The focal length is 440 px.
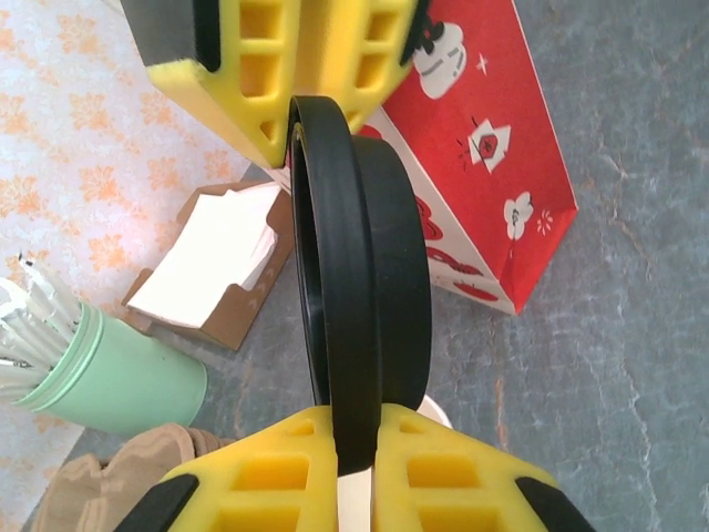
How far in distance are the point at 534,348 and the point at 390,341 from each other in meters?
0.273

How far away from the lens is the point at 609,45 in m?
0.447

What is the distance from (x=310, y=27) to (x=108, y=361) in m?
0.388

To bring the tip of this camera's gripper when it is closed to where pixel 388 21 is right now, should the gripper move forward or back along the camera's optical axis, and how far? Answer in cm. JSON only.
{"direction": "forward", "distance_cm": 2.5}

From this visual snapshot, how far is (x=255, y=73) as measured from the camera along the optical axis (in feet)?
0.354

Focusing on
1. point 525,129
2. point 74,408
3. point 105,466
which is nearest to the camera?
point 525,129

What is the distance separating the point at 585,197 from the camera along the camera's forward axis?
14.45 inches

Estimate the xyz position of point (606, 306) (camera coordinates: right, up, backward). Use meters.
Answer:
(0.185, -0.028, -0.311)

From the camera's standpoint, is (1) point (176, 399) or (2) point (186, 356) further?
(2) point (186, 356)

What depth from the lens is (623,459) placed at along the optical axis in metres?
0.259

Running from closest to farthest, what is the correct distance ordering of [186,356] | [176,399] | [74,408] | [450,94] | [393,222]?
1. [393,222]
2. [450,94]
3. [74,408]
4. [176,399]
5. [186,356]

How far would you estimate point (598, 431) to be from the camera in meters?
0.273

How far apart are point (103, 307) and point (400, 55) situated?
2.037ft

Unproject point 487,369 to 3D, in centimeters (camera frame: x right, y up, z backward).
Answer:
(10.6, -7.8, -33.3)

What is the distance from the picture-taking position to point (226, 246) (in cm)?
54.6

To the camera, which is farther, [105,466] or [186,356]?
[186,356]

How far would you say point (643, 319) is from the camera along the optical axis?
0.294 metres

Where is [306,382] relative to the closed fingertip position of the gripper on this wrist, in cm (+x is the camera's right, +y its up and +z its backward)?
(-4.3, -7.7, -32.7)

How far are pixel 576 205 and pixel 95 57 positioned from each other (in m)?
0.621

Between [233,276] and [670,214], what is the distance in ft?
1.360

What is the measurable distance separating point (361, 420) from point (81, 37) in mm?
692

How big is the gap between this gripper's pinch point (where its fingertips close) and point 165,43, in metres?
0.095

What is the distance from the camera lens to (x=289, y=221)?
1.771 ft

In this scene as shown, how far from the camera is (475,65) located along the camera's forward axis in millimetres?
243

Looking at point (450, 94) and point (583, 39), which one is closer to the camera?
point (450, 94)

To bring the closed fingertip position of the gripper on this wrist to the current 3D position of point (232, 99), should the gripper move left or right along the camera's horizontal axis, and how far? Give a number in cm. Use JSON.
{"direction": "left", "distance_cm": 2.8}

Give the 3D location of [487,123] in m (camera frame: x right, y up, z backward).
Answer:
(0.085, 0.088, -0.266)
